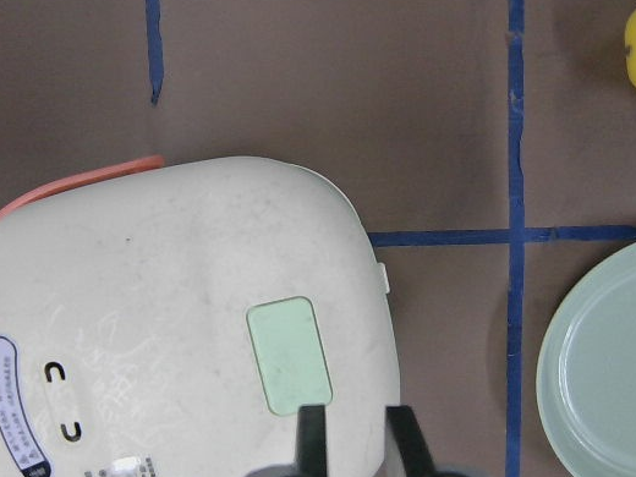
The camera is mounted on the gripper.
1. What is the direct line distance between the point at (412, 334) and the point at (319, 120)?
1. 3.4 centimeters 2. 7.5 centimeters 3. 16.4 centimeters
3
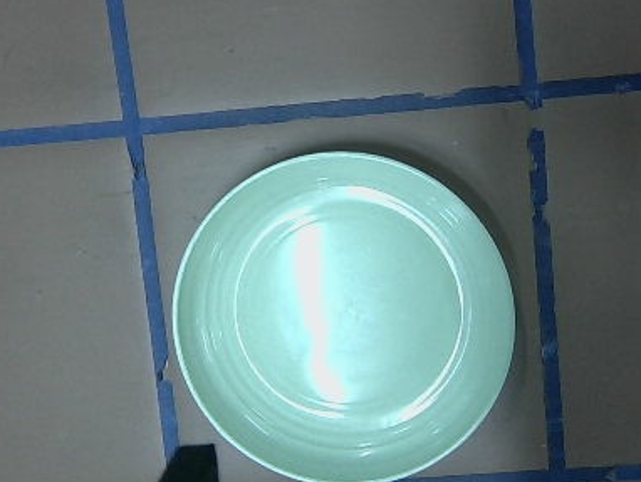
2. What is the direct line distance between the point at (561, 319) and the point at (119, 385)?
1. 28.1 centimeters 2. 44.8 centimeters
1
